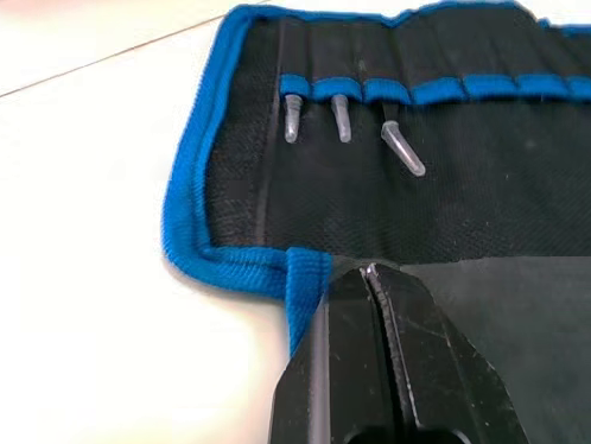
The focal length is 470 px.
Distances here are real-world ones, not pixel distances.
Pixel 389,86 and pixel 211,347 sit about 4.4 inches from each other.
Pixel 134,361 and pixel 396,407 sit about 2.6 inches from each other.
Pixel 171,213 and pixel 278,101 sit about 2.4 inches from each other.
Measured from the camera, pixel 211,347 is 4.1 inches away.
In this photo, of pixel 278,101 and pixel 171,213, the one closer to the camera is pixel 171,213.
